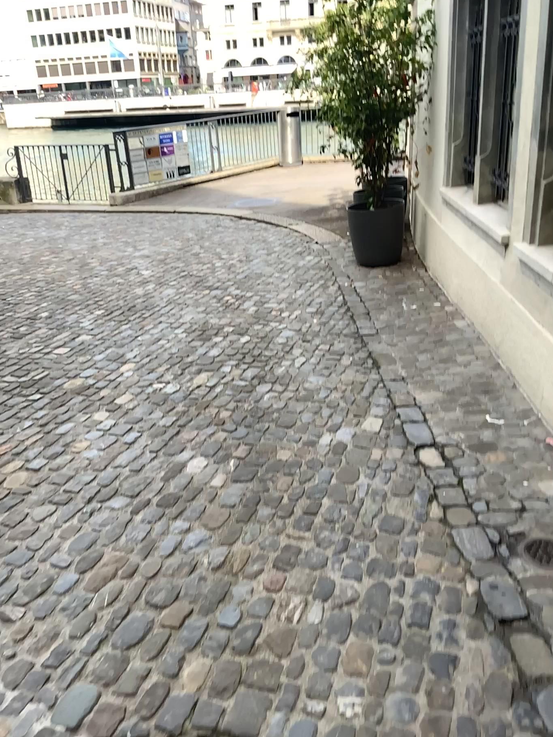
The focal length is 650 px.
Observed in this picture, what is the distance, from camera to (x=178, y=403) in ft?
11.1

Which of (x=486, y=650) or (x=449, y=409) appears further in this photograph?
(x=449, y=409)

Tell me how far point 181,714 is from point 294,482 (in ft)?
3.63

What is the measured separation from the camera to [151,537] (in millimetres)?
2363

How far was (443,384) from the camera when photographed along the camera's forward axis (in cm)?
342

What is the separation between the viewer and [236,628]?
1930 mm

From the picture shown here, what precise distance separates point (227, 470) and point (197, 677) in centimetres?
106

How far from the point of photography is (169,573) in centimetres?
217

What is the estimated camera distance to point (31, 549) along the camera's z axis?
233 cm

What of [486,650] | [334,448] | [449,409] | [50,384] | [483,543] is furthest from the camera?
[50,384]

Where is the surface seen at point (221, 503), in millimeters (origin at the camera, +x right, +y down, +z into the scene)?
(-216, 527, 2538)

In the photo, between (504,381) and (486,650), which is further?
(504,381)

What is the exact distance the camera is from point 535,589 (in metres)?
2.02

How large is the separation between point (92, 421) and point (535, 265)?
2.27 m

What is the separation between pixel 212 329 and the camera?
4.38m

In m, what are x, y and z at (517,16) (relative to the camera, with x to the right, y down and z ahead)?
(1.36, -1.99, 3.62)

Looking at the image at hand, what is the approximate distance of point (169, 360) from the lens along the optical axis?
12.8ft

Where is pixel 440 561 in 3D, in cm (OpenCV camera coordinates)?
(55, 64, 216)

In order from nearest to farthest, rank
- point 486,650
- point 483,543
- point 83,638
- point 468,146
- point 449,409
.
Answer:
point 486,650
point 83,638
point 483,543
point 449,409
point 468,146

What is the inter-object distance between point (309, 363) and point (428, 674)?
223 centimetres

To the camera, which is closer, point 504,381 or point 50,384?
point 504,381

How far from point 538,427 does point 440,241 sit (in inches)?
89.9

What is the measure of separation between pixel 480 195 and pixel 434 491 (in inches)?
94.7
